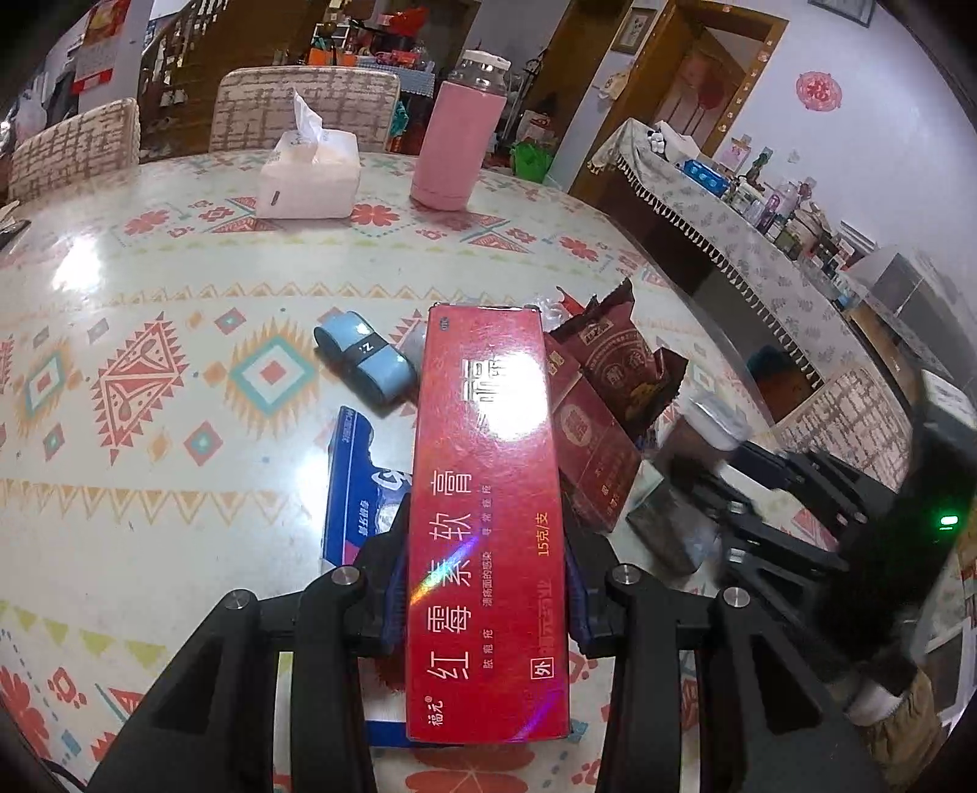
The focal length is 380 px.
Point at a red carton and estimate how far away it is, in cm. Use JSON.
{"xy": [486, 623], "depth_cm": 7.8}
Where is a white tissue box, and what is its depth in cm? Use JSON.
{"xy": [310, 180], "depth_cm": 25.5}
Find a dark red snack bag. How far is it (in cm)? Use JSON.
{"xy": [635, 381], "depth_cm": 18.8}
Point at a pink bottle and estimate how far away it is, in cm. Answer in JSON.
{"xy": [469, 103], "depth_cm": 27.4}
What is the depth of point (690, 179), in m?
1.043
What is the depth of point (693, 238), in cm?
108.6
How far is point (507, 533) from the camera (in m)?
0.091
